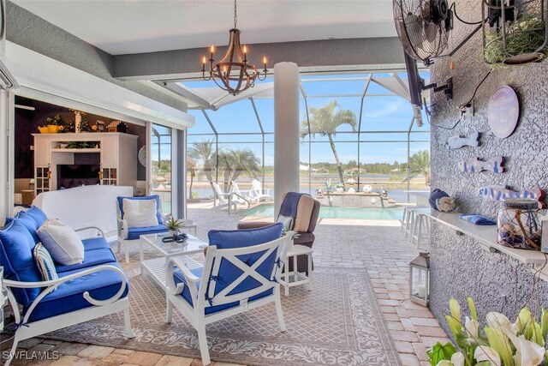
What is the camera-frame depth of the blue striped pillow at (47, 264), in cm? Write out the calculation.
Opposite edges: (37, 243), (51, 280)
Real span across the view ≈ 27.6 cm
Span in pixels = sqrt((51 - 37)^2 + (280 - 243)^2) = 40 px
Focal length ≈ 300 px
Depth = focal length * real span / span in pixels = 300 * 27.6 / 40 = 207.0 cm
